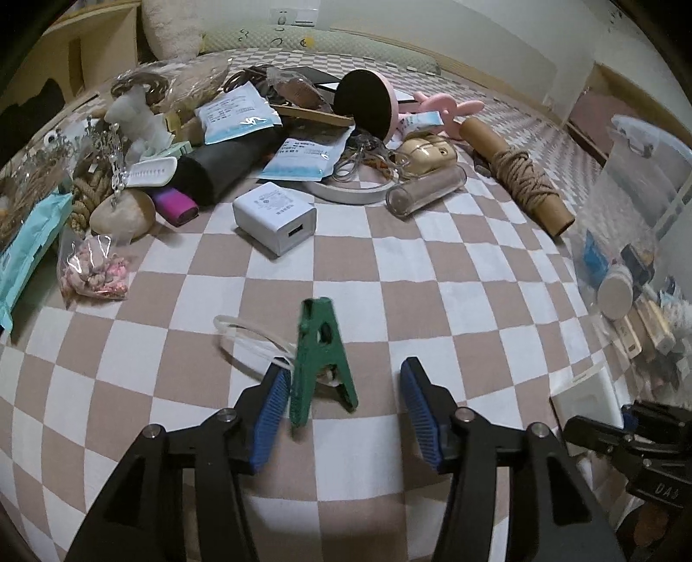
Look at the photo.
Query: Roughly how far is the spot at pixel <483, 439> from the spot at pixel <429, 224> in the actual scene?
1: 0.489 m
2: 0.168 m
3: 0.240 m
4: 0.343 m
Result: 2
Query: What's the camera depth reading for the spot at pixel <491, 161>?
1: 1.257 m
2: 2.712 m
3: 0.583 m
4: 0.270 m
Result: 4
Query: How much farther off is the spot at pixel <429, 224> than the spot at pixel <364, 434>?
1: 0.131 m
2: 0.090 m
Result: 2
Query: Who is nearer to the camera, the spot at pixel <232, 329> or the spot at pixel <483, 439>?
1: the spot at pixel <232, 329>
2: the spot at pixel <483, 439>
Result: 2
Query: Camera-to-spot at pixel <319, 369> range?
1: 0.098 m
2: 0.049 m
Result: 1
